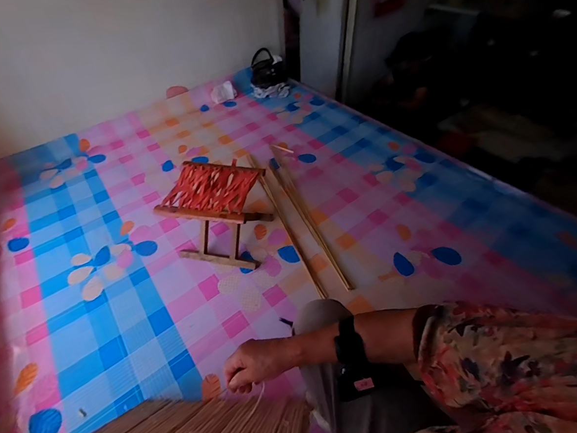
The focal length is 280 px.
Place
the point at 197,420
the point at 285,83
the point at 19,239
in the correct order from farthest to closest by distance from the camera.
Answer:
the point at 285,83
the point at 19,239
the point at 197,420

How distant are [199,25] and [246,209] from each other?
1065mm

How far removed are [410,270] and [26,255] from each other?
1386 millimetres

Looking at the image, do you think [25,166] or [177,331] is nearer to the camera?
[177,331]

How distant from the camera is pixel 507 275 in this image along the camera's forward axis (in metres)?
0.828

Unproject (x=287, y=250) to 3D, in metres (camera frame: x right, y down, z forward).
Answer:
(-0.003, 0.119, 0.991)

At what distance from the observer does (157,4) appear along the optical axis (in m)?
1.353

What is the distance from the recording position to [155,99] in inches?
61.41

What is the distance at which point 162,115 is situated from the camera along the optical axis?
1.612 meters

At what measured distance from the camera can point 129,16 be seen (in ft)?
4.405

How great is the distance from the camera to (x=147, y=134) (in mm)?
1486

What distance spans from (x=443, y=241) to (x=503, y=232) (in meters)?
0.202

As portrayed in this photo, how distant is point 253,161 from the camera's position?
4.250 ft

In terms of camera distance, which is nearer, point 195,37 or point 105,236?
point 105,236

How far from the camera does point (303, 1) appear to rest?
87.17 inches

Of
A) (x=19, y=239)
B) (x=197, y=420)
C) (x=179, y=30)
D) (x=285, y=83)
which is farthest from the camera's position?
(x=285, y=83)

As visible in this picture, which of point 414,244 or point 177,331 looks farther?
point 414,244

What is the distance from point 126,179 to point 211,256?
643 millimetres

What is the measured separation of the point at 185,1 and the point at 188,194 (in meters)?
1.140

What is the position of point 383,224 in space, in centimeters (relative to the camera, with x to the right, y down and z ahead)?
(34.4, 3.0, 103.2)

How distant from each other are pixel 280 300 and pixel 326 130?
0.958m

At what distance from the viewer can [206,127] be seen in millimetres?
1456

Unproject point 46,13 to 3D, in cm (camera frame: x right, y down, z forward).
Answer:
(-102.3, -86.0, 118.0)
